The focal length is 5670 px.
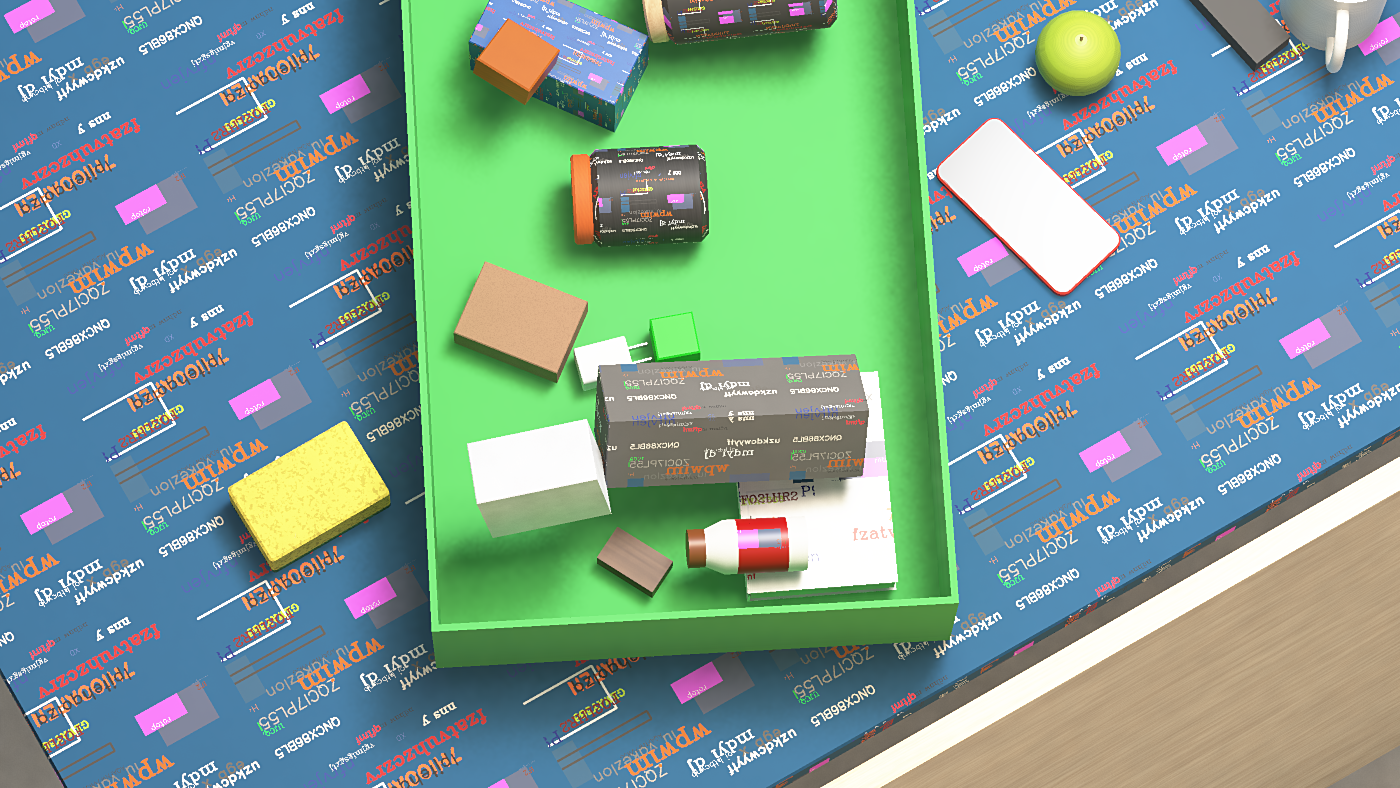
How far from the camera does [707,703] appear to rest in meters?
4.395

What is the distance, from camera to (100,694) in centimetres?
439.0

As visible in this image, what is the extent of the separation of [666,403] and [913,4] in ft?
1.247

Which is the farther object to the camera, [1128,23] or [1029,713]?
[1128,23]

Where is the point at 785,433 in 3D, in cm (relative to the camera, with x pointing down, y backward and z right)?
(3.0, -433.9, 6.5)

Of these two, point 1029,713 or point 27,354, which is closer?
point 1029,713

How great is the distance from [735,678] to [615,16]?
0.552 metres

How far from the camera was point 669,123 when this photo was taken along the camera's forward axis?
4.523 m

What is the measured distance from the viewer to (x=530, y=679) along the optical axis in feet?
14.431

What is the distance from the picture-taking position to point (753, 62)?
453.8 centimetres

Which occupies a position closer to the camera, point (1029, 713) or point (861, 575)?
point (1029, 713)

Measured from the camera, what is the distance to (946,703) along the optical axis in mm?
5154

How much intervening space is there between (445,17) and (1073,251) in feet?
1.763

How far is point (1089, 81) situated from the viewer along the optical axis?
14.737 feet

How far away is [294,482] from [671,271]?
348 millimetres

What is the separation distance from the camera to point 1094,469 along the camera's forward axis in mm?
4452

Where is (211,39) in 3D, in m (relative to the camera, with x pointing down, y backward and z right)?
(-0.284, -4.539, -0.391)
